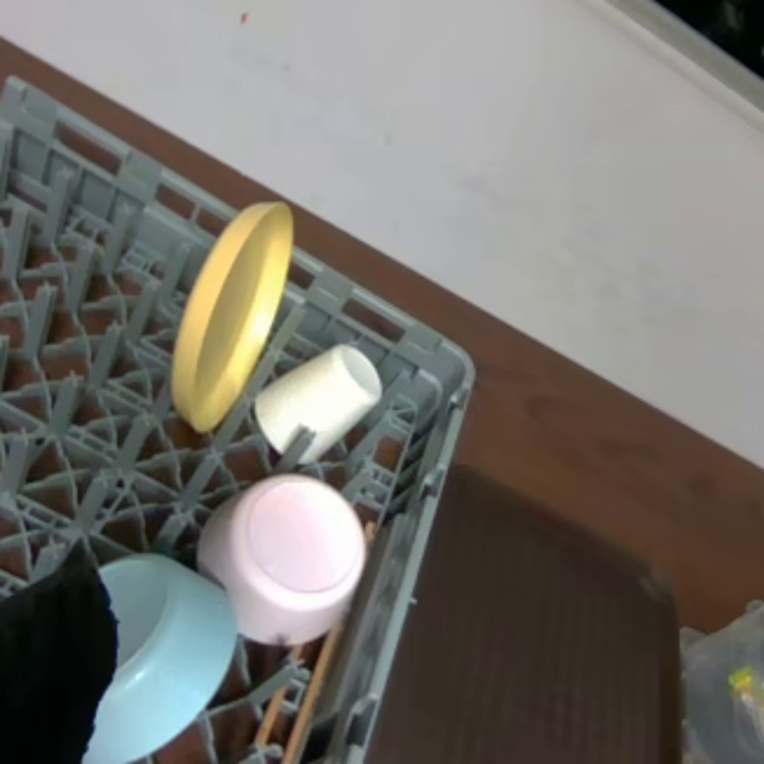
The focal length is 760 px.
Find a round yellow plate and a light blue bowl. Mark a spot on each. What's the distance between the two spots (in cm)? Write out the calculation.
Round yellow plate: pixel (226, 317), depth ≈ 55.4 cm
Light blue bowl: pixel (174, 612), depth ≈ 42.9 cm
Difference across the image ≈ 17.1 cm
Depth difference = 55.4 − 42.9 = 12.5 cm
Total distance = √(difference across the image² + depth difference²) = √(17.1² + 12.5²) = 21.2 cm
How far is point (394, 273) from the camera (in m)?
0.884
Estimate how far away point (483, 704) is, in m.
0.622
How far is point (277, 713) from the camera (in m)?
0.521
